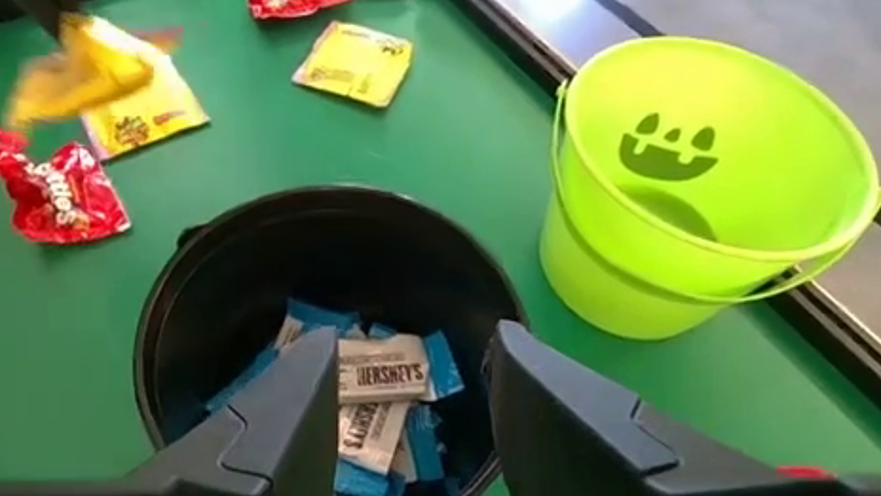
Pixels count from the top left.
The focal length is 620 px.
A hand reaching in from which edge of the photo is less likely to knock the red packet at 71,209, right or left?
right

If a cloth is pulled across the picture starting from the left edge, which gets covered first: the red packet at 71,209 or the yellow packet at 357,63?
the red packet

